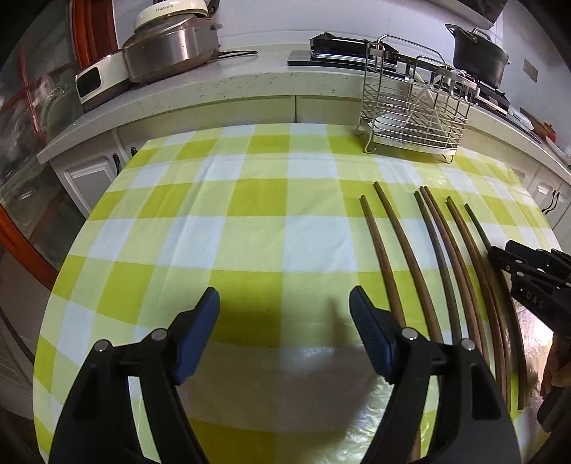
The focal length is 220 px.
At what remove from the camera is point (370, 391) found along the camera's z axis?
4.11 inches

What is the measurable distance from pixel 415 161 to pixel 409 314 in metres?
0.229

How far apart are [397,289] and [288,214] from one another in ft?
0.377

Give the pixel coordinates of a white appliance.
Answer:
(96, 78)

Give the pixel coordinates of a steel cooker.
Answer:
[167, 46]

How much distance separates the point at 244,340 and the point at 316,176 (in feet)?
0.597

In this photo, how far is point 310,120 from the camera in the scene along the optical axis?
335mm

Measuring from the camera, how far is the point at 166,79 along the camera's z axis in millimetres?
405

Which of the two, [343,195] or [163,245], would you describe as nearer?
[163,245]

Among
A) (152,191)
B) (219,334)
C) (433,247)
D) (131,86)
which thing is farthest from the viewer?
(131,86)

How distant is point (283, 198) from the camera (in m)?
0.216

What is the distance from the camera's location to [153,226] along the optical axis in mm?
200

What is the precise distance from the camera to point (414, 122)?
23.3 centimetres

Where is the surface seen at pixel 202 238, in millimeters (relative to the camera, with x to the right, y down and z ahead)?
(-73, 3, 187)

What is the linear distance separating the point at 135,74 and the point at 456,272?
2.507ft

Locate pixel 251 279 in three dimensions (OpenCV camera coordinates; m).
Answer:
(-0.025, 0.033, 0.161)

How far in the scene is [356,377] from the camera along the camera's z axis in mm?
112

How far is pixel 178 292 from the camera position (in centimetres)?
15.4

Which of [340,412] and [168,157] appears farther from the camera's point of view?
[168,157]

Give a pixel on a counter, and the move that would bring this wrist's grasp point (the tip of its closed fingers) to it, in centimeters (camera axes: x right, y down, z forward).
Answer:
(221, 82), offset (-9.4, -26.3, 13.3)
